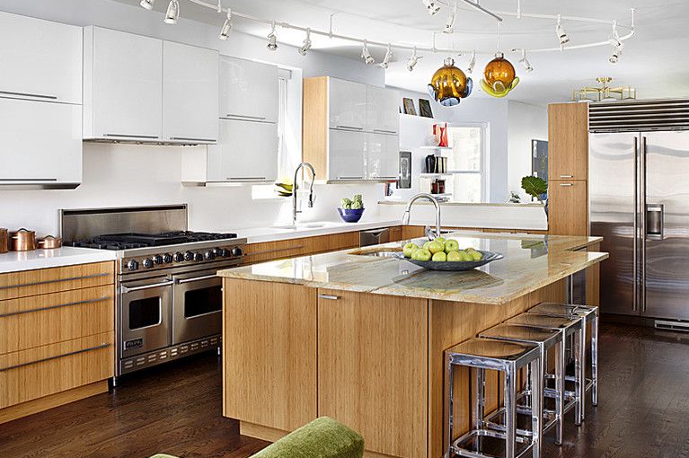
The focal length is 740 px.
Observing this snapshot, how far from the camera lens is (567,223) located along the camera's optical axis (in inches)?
265

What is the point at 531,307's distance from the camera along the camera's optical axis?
439 centimetres

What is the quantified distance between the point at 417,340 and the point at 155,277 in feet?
7.51

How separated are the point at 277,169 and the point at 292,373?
3192 mm

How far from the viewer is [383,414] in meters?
3.29

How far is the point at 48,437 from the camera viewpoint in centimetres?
386

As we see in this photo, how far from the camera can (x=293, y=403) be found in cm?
355

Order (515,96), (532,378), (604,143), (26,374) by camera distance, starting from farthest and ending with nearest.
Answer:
(515,96), (604,143), (26,374), (532,378)

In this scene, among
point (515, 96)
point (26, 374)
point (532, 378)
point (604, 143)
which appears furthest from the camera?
point (515, 96)

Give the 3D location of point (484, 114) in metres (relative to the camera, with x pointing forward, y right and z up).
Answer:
(11.10, 2.11, 1.73)

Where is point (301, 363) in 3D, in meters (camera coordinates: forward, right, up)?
(3.51, -0.20, -0.63)

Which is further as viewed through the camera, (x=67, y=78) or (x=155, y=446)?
(x=67, y=78)

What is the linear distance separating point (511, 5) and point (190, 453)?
373cm

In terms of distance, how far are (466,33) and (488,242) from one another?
2.06 meters

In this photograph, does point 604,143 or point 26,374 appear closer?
point 26,374

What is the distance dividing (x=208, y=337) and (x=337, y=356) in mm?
2159

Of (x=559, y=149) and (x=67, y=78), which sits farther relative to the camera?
(x=559, y=149)

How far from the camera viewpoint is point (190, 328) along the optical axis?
17.0 ft

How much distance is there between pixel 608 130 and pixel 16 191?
4.76 metres

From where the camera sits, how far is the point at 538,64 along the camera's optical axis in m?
7.93

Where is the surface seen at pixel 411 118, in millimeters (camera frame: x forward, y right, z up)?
(9812, 896, 1463)

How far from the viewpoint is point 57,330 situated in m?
4.31

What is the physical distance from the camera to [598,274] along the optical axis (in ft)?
21.3
